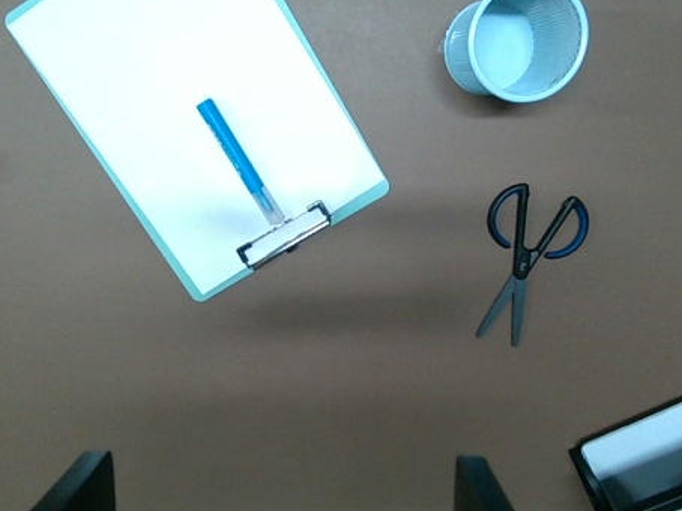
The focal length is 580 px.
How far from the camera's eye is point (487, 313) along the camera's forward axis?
1.921ft

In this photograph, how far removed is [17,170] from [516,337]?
20.14 inches

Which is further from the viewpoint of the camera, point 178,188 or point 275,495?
point 275,495

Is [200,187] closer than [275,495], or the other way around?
[200,187]

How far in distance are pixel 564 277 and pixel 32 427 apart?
57.1 centimetres

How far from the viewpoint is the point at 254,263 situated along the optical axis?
1.832ft

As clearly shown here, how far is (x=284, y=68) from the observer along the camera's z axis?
52.3cm

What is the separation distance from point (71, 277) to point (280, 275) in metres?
0.206

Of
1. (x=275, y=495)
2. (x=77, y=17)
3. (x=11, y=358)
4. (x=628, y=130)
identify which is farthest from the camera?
(x=275, y=495)

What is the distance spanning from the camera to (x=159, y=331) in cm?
58.1

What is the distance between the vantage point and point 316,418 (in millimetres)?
609

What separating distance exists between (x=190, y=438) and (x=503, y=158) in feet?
1.403

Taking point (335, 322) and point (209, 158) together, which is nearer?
point (209, 158)

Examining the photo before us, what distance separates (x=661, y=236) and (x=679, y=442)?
21.7 cm

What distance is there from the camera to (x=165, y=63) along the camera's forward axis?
20.43 inches

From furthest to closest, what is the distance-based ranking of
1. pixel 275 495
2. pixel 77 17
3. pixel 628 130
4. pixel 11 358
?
pixel 275 495, pixel 11 358, pixel 628 130, pixel 77 17

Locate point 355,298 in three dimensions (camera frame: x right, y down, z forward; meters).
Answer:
(0.014, 0.043, 0.579)

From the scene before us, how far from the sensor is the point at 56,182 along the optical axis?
542 millimetres

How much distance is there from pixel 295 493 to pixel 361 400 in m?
0.132

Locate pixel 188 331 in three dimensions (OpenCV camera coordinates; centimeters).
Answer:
(-15.4, 7.7, 58.2)

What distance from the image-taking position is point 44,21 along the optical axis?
50.7cm

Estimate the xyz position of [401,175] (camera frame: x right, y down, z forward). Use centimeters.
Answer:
(5.7, -7.6, 55.1)

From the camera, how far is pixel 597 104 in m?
0.540
